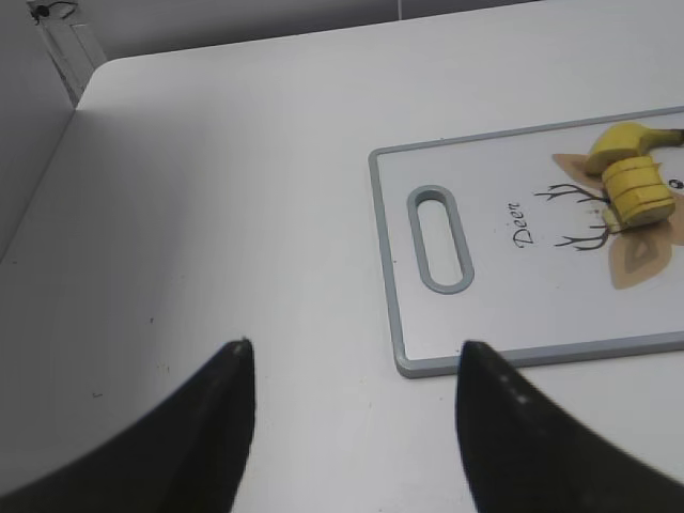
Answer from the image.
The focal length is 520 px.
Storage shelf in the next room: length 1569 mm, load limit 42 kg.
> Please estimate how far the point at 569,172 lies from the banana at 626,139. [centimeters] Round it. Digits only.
5
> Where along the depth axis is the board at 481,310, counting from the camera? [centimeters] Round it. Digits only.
37
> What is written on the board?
The word "Deer" is written on it in dark letters.
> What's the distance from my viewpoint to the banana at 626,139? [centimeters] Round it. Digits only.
42
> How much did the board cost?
Can't tell from the photo.
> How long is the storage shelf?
1569 mm
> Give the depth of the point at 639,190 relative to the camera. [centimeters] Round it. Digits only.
38
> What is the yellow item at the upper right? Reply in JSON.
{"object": "banana"}
